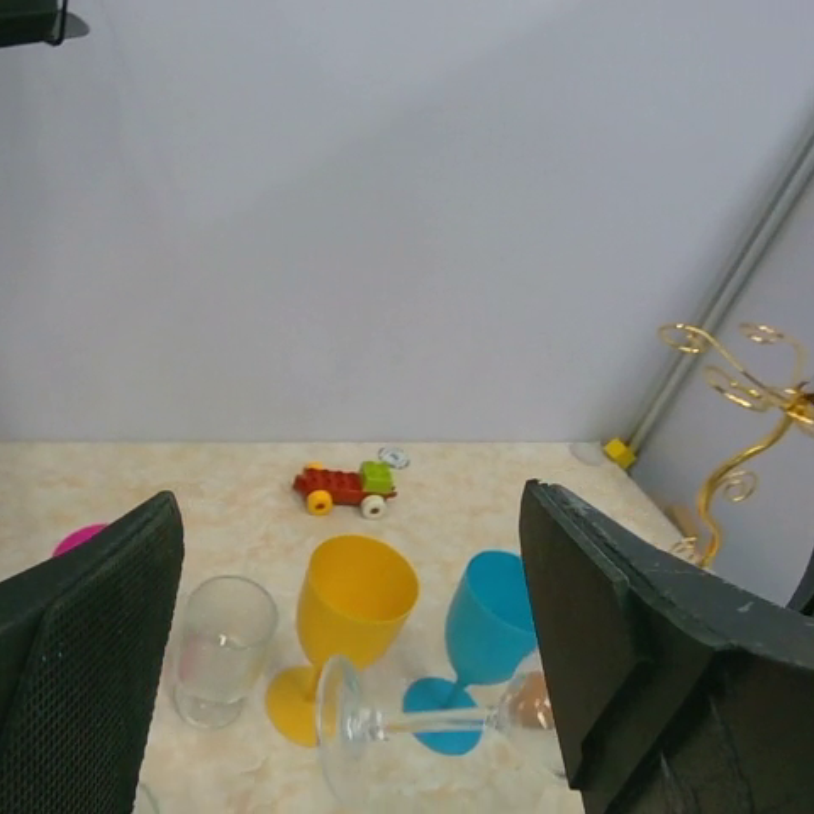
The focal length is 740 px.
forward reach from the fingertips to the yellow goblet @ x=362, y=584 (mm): 180
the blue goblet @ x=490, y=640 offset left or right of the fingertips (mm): right 95
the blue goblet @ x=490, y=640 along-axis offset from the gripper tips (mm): 136
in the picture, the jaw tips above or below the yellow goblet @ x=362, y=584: above
